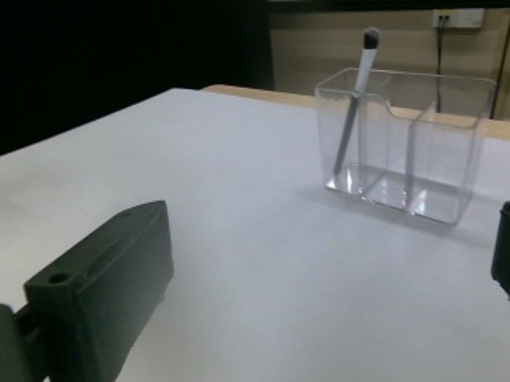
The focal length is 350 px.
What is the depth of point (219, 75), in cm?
131.9
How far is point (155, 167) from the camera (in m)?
0.41
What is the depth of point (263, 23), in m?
1.38
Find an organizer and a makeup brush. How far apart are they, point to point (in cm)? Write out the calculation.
Organizer: pixel (400, 155), depth ≈ 26.9 cm
Makeup brush: pixel (370, 43), depth ≈ 23.2 cm
Difference across the image ≈ 7.8 cm
Depth difference = 26.9 - 23.2 = 3.7 cm
Distance = sqrt(difference across the image^2 + depth difference^2) = sqrt(7.8^2 + 3.7^2) = 8.6 cm
